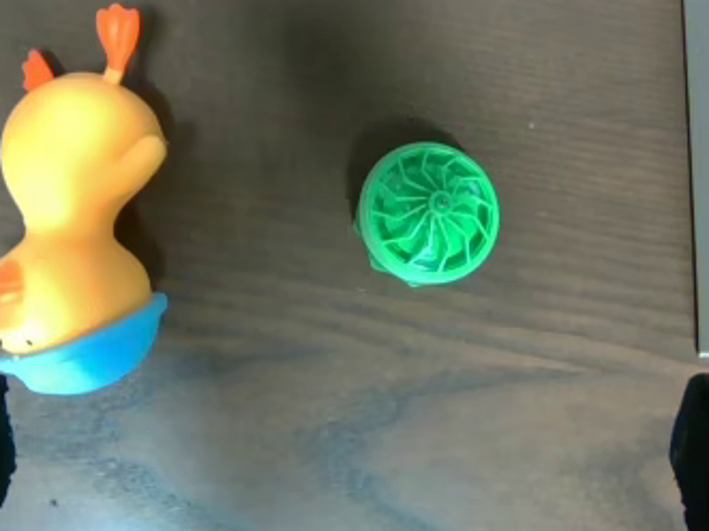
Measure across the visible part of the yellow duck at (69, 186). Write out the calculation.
Physical size ≈ 10.1 cm
Endpoints: (67, 393), (71, 74)
Size in pixels = sqrt((71 - 67)^2 + (393 - 74)^2) = 319 px
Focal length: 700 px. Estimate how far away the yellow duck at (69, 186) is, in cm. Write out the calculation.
Distance from the camera = focal length * physical size / size in pixels = 700 * 10.1 / 319 = 22.2 cm
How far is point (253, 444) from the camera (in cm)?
24.7
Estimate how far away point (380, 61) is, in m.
0.290
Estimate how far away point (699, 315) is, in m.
0.283
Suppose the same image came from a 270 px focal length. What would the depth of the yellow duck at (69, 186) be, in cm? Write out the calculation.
Distance from the camera = focal length * physical size / size in pixels = 270 * 10.1 / 319 = 8.5 cm
